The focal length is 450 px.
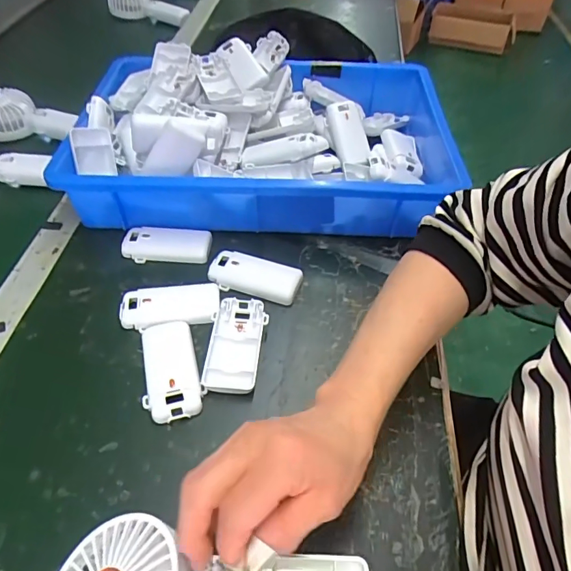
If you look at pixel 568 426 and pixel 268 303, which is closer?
pixel 568 426

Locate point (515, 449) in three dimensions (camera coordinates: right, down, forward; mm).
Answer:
(128, 92, 253)

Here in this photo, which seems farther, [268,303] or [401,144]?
[401,144]

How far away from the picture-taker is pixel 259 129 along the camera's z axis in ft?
1.910

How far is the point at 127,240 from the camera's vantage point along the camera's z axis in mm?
494

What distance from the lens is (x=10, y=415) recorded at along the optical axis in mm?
372

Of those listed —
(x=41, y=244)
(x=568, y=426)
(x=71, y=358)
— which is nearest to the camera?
(x=568, y=426)

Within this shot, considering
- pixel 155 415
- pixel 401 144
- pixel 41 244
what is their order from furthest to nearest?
1. pixel 401 144
2. pixel 41 244
3. pixel 155 415

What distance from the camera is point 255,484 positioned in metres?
0.230

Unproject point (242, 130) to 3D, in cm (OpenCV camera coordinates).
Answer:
(-5.5, -19.8, 57.9)

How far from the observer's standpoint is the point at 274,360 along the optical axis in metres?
0.408

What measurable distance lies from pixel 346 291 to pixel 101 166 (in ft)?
1.033

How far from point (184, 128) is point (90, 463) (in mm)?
323

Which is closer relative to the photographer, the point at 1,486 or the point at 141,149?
the point at 1,486

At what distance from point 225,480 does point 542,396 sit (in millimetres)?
178

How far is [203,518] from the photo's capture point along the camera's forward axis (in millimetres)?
234

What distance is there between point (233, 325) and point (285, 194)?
14.0 cm

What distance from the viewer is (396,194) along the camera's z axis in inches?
17.76

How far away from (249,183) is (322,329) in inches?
6.36

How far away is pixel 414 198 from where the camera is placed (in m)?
0.452

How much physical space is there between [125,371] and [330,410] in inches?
8.17

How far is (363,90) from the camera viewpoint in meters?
0.651

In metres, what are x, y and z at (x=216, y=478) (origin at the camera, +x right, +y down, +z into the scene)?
(-0.036, 0.100, 0.236)
